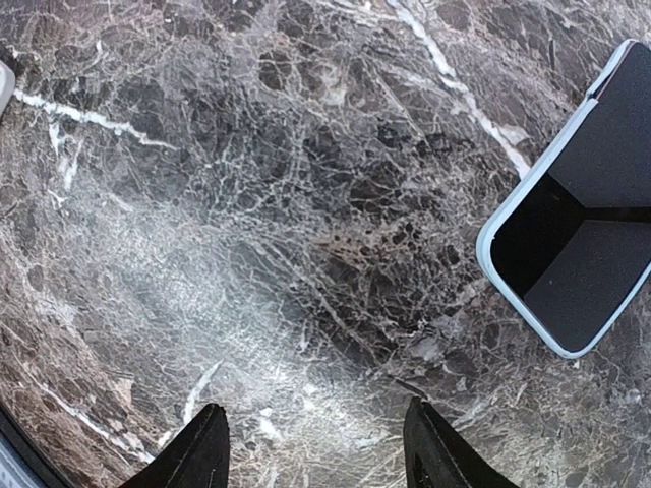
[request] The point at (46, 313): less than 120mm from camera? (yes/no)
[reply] No
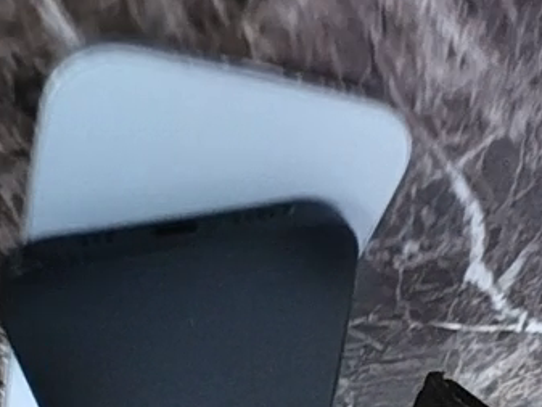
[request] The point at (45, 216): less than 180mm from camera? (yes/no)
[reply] Yes
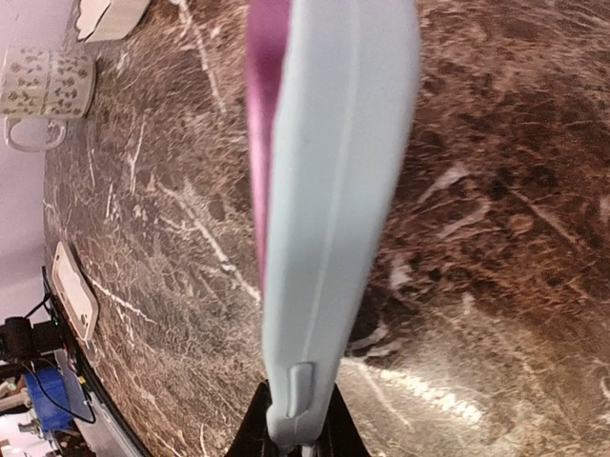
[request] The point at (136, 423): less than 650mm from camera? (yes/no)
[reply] Yes
